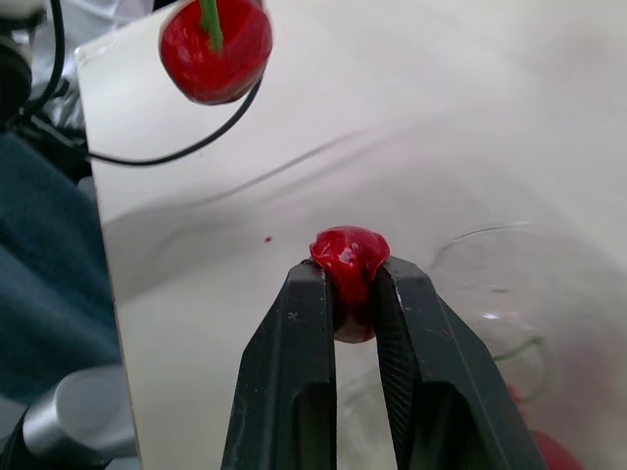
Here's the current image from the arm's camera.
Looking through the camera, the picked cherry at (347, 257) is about 8 cm away.
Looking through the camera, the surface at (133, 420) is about 23 cm away.
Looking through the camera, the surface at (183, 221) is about 31 cm away.
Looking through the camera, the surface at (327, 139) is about 32 cm away.
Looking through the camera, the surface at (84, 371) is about 39 cm away.
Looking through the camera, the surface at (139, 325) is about 27 cm away.
